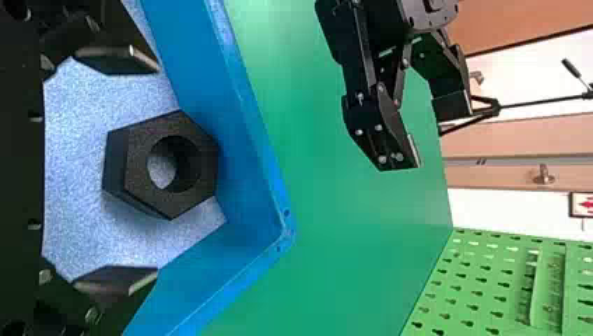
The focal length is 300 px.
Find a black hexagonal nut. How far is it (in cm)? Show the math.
Location: (171, 130)
Endpoints: (155, 216), (166, 114)
Size in pixels = sqrt((166 - 155)**2 + (216 - 114)**2) = 103 px
Physical size ~ 8.9 cm
Depth = focal length * physical size / size in pixels = 300 * 8.9 / 103 = 25.9 cm
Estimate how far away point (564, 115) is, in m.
1.700
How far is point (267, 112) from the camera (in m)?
0.416
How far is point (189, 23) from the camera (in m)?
0.271
